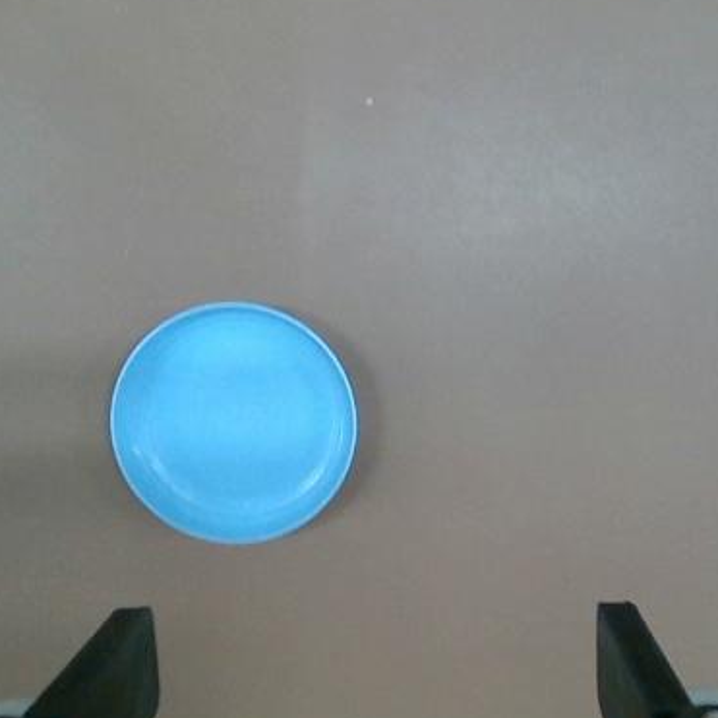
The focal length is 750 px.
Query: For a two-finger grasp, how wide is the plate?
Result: It's about 19.7 cm across.
